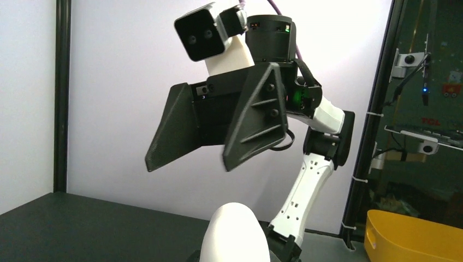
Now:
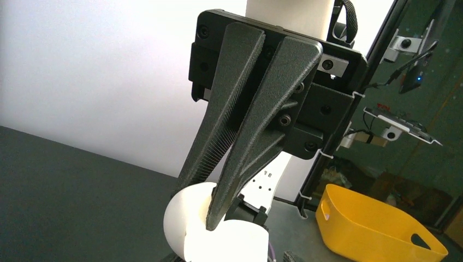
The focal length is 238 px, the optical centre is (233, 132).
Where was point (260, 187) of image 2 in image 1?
[288, 217]
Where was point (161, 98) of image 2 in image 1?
hidden
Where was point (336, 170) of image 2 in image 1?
[395, 197]
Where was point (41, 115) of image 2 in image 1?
[99, 181]
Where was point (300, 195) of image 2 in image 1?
[342, 225]
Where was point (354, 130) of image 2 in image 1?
[382, 150]
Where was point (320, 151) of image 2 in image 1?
[352, 176]
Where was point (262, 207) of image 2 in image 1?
[291, 235]
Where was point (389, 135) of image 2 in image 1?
[426, 149]
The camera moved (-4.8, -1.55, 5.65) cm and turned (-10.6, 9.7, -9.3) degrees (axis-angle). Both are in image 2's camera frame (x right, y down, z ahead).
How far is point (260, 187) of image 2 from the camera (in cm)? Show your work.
Same point in image 1: (288, 217)
Lens distortion: small
Corrected for the turn = (288, 217) rotated by (10.6, -9.7, 9.3) degrees = (235, 173)
Disparity in x = 235 - 260 = -25 px
Pixels from centre = 235 - 233 = 2 px
Depth = (focal length × move right - pixels from centre × move ahead) / disparity = (238 × (-4.8) - 2 × 5.65) / (-25) = (-1142.4 - 11.3) / (-25) = -1153.7 / (-25) = 46.1 cm
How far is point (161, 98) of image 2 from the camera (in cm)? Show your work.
Same point in image 1: hidden, so can't triangulate
Depth by eye ≈ 69.1 cm
